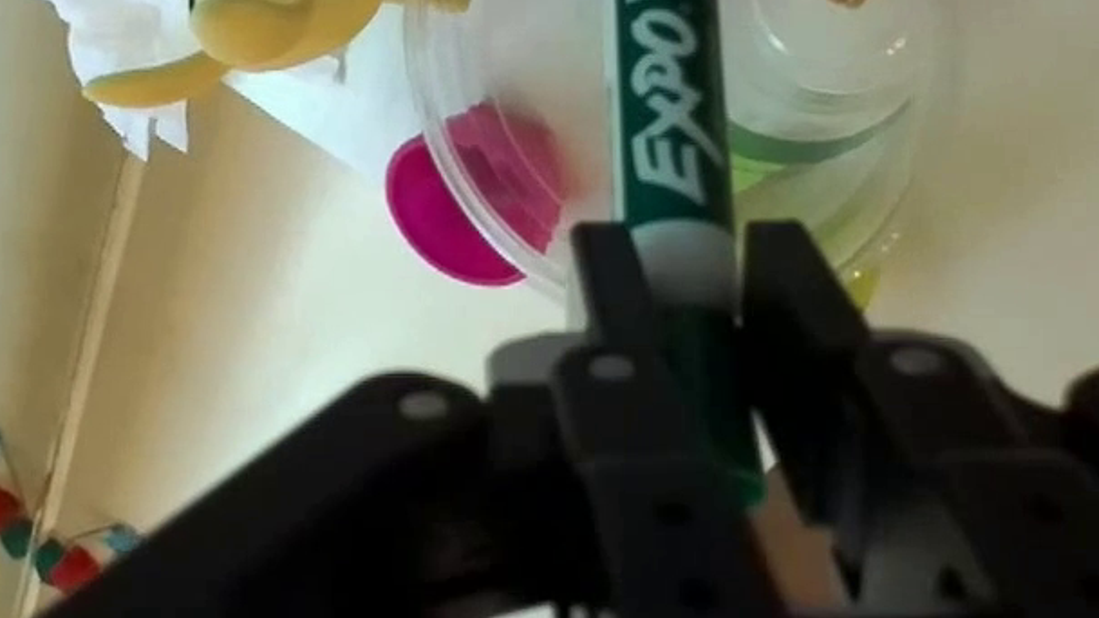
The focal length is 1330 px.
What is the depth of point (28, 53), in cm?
89.0
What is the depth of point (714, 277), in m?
0.17
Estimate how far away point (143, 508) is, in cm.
115.1
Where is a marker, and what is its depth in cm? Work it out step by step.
Location: (671, 132)
Edges: (612, 162), (728, 152)
Size in the image = √((728 − 612)² + (162 − 152)²) = 116 px
Real size ≈ 1.5 cm
Distance from the camera = focal length × real size ÷ size in the image = 1330 × 1.5 ÷ 116 = 17.2 cm
